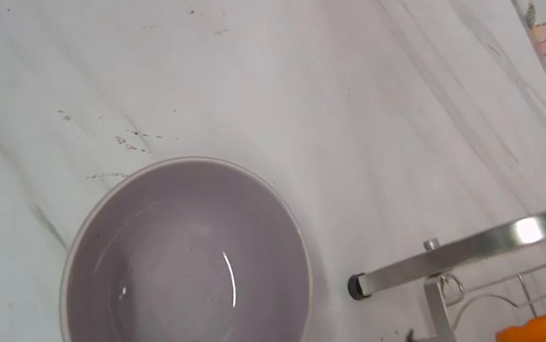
Seen from the camera, the spot at <90, 40> lies at a depth of 0.288 metres.
As for the spot at <485, 213> and the spot at <348, 278>, the farther away is the spot at <485, 213>.
Judging by eye, the spot at <292, 137> is 0.324 metres from the camera.
